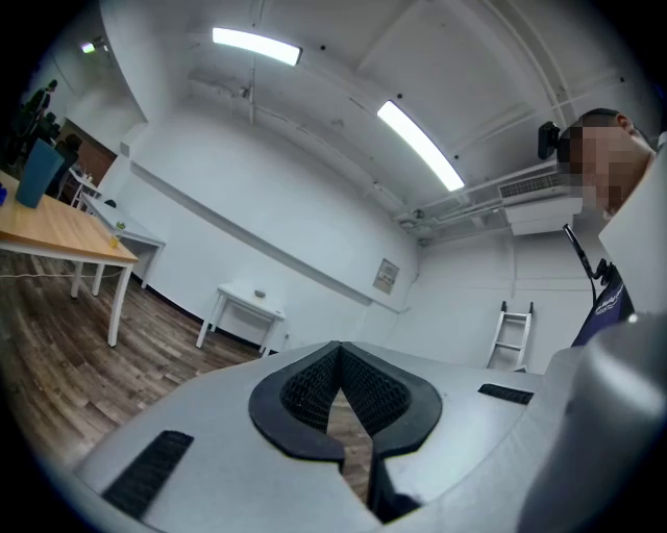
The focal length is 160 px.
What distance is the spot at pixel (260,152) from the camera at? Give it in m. around 2.14 m
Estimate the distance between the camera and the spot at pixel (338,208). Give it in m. around 2.66 m
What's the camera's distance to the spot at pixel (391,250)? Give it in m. around 3.08 m
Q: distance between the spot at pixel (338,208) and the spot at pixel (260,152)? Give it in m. around 1.67 m
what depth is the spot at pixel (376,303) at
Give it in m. around 2.96 m
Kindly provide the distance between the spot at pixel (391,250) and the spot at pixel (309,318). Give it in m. around 2.04 m
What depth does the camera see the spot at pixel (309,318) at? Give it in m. around 2.54 m
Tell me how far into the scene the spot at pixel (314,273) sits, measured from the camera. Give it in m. around 2.63 m
